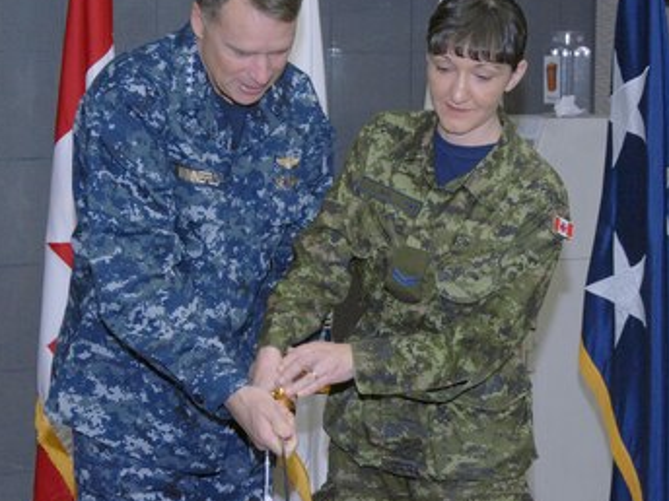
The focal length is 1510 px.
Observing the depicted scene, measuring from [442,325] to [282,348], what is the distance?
0.28 m

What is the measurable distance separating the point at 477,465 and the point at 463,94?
616 millimetres

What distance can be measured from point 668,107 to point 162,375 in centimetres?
147

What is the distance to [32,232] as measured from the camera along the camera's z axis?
4.28 metres

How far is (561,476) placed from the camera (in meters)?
4.17

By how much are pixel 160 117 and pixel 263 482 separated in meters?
0.71

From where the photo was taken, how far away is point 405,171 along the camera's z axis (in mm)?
2578

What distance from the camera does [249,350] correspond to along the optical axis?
8.58 ft

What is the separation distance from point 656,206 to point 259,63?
1323mm

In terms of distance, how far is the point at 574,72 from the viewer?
15.3 feet

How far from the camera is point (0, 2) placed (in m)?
4.18

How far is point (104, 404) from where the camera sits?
254 centimetres

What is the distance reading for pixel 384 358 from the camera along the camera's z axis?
2402mm

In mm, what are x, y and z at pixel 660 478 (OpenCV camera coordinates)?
(719, 505, 3339)

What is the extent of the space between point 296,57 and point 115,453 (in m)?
1.58

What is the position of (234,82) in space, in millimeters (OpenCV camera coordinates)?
(-159, -267, 2409)

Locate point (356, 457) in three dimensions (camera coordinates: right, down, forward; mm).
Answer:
(38, 354, 2581)

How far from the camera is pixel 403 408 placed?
256cm
